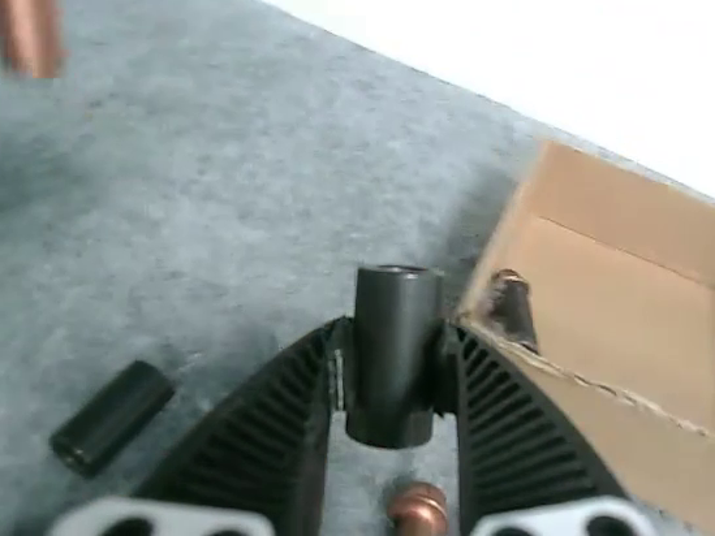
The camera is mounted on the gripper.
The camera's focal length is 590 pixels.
The estimated depth of the spare sleeve from the camera is 19 centimetres.
The spare sleeve measures 2 centimetres across.
